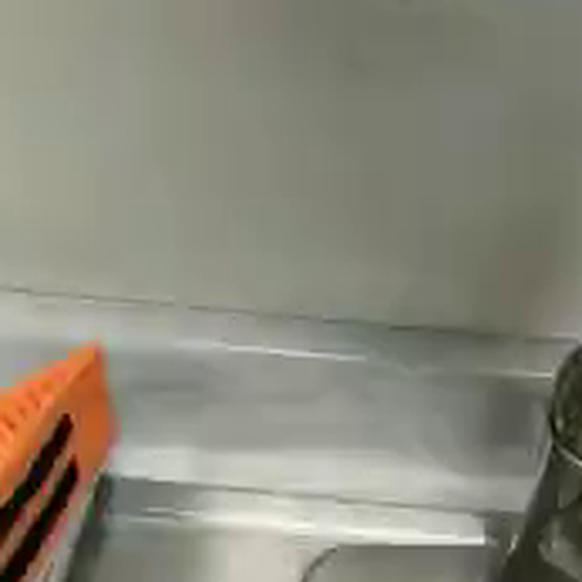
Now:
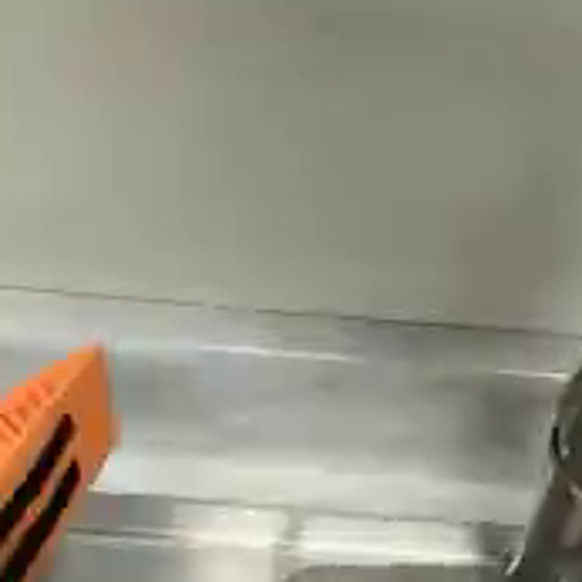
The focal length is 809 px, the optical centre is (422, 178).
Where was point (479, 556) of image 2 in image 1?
[488, 538]
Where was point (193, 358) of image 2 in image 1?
[238, 358]
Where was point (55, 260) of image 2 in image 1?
[122, 271]
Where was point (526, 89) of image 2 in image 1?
[527, 125]
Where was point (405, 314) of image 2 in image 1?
[422, 321]
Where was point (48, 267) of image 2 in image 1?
[115, 278]
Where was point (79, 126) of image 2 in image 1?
[154, 154]
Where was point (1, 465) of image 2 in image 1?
on the gripper
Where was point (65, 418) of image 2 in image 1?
on the gripper
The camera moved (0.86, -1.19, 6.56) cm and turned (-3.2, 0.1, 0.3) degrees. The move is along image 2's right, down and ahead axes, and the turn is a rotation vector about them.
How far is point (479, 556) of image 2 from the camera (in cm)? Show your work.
In image 1: (488, 538)
Lens distortion: small
Corrected for the turn = (488, 538) rotated by (3.2, -0.1, -0.3) degrees = (487, 485)
Parallax in y = 485 - 556 = -71 px
Pixels from centre = 485 - 178 = 307 px
Depth = (focal length × move down - pixels from centre × move ahead) / parallax = (809 × (-1.19) - 307 × 6.56) / (-71) = (-962.71 - 2013.92) / (-71) = -2976.63 / (-71) = 41.9 cm
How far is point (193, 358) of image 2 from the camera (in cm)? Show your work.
In image 1: (238, 358)
Lens distortion: small
Corrected for the turn = (238, 358) rotated by (3.2, -0.1, -0.3) degrees = (239, 312)
Parallax in x = 239 - 193 = 46 px
Pixels from centre = 239 - 422 = -183 px
Depth = (focal length × move right - pixels from centre × move ahead) / parallax = (809 × 0.86 - (-183) × 6.56) / 46 = (695.74 - (-1200.48)) / 46 = 1896.22 / 46 = 41.2 cm
